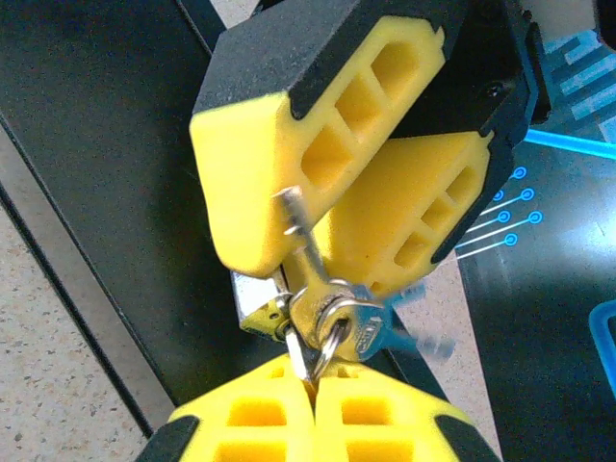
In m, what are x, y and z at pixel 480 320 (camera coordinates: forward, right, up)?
(0.569, 0.260, -0.129)

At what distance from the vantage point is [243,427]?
60mm

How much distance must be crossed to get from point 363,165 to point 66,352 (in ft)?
0.793

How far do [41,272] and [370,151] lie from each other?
9.85 inches

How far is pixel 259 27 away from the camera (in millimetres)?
85

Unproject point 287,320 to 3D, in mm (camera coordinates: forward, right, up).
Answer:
(85, -5, -20)

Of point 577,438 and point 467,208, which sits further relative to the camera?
point 577,438

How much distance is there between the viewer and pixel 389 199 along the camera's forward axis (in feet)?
0.342

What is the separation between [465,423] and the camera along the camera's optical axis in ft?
0.198

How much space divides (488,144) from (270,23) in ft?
0.211

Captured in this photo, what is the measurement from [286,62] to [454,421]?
0.069 meters

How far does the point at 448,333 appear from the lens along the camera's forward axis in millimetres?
500

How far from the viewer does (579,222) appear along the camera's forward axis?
1.616 ft

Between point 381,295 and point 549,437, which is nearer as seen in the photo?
point 381,295

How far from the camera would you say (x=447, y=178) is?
0.099 meters

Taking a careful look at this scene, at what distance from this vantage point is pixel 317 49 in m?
0.066

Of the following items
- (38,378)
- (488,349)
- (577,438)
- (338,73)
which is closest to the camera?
(338,73)

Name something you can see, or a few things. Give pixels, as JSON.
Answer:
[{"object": "small steel ring", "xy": [334, 329]}]
